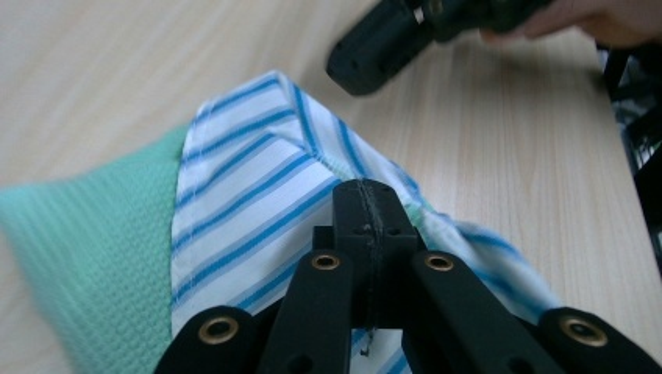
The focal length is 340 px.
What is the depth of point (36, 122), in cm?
14.8
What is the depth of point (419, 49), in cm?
14.0
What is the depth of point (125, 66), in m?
0.172
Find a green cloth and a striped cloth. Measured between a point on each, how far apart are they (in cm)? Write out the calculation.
Green cloth: pixel (86, 240), depth: about 12.7 cm
Striped cloth: pixel (250, 195), depth: about 13.7 cm
Gap in the image plane: about 6.2 cm
Depth gap = 13.7 - 12.7 = 1.0 cm
Distance = sqrt(gap in the image plane^2 + depth gap^2) = sqrt(6.2^2 + 1.0^2) = 6.3 cm
